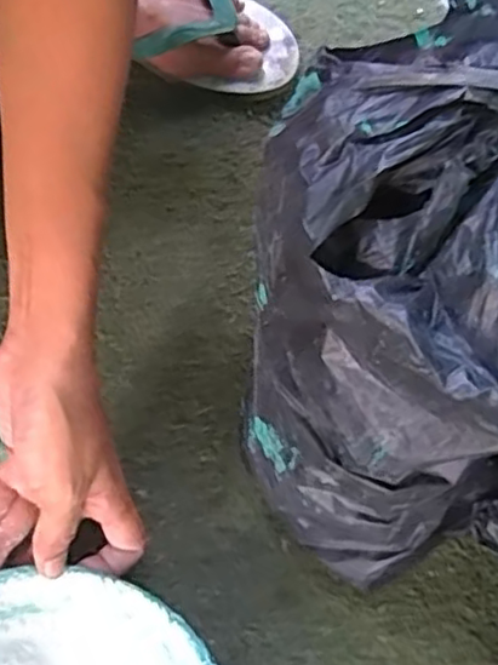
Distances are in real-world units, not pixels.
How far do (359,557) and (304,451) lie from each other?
85 mm

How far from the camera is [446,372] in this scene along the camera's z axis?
287mm

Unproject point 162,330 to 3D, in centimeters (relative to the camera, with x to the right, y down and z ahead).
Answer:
(-5.8, -0.3, 51.3)

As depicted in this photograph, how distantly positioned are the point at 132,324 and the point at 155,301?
0.02 metres

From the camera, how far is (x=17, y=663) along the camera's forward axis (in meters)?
0.41

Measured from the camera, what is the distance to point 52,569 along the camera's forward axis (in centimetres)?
39.0

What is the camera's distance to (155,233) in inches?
21.28

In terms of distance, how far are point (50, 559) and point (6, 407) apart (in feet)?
0.25

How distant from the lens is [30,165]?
35.3 cm

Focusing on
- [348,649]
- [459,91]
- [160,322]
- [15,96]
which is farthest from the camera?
[160,322]

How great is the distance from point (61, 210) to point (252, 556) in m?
0.24

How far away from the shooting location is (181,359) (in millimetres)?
506

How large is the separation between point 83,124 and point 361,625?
1.053 feet

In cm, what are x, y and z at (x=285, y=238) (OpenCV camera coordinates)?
(1.5, -3.9, 30.9)

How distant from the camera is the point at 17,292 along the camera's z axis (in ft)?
1.19

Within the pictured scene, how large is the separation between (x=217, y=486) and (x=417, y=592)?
130 mm

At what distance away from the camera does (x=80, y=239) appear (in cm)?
35.2

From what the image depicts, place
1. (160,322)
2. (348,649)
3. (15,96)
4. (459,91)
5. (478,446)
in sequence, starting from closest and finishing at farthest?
(459,91), (478,446), (15,96), (348,649), (160,322)

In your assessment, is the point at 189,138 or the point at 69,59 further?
the point at 189,138

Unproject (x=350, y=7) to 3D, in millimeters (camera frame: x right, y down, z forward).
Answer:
(88, -280, 627)

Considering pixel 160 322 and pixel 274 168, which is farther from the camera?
pixel 160 322

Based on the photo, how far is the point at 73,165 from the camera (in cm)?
34.8

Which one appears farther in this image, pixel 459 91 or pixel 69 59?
pixel 69 59
